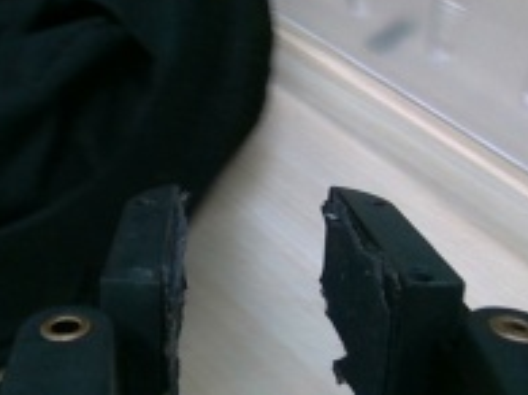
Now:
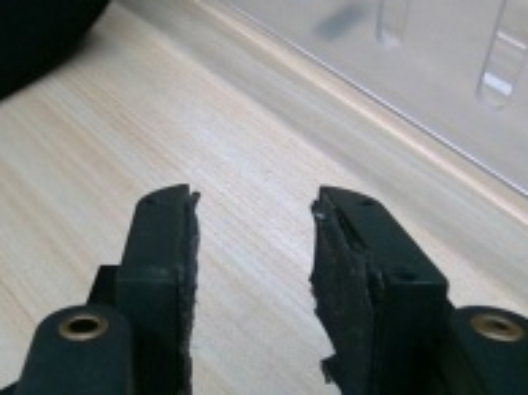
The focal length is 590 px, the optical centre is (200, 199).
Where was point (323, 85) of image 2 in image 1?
[376, 94]
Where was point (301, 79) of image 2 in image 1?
[356, 89]
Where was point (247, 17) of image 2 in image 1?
[303, 32]
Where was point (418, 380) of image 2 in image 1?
on the gripper
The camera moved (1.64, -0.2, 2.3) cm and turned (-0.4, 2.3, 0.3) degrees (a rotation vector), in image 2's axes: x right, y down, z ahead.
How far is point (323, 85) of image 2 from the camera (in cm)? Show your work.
Same point in image 1: (376, 94)
Lens distortion: small
With the camera's turn undone = (376, 94) rotated by (0.4, -2.3, -0.3) degrees = (350, 90)
Disparity in x = 350 - 323 = 27 px
Pixels from centre = 350 - 200 = 150 px
Depth = (focal length * move right - pixels from centre * move ahead) / disparity = (590 * 1.64 - 150 * 2.3) / 27 = (967.6 - 345) / 27 = 622.6 / 27 = 23.1 cm
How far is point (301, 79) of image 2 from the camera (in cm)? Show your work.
Same point in image 1: (356, 89)
Lens distortion: small
With the camera's turn undone = (356, 89) rotated by (0.4, -2.3, -0.3) degrees = (331, 85)
Disparity in x = 331 - 301 = 30 px
Pixels from centre = 331 - 200 = 131 px
Depth = (focal length * move right - pixels from centre * move ahead) / disparity = (590 * 1.64 - 131 * 2.3) / 30 = (967.6 - 301.3) / 30 = 666.3 / 30 = 22.2 cm
